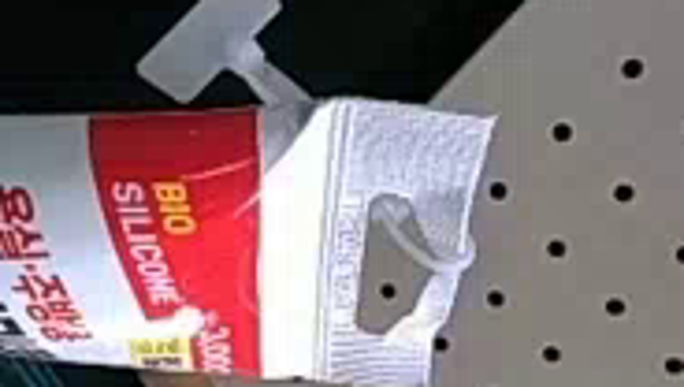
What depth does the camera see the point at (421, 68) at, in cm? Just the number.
31.4
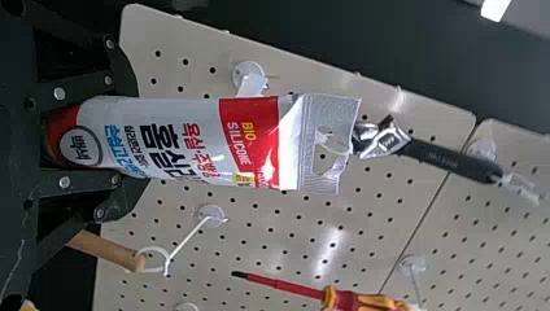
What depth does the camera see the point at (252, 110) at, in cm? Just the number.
9.3
